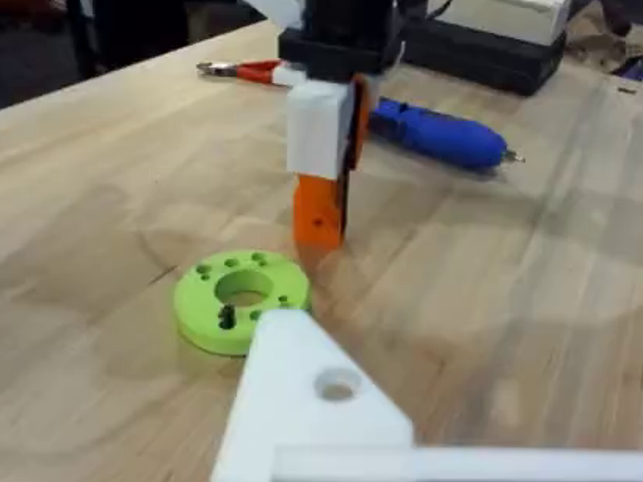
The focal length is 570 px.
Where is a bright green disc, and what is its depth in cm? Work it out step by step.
Position in the image: (261, 273)
Edges: (184, 335), (289, 260)
Size in pixels = sqrt((289 - 184)^2 + (335 - 260)^2) = 129 px
True size: about 8.6 cm
Distance = focal length * true size / size in pixels = 570 * 8.6 / 129 = 38.0 cm
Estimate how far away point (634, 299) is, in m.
0.46
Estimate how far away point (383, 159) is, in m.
0.60
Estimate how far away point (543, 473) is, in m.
0.10
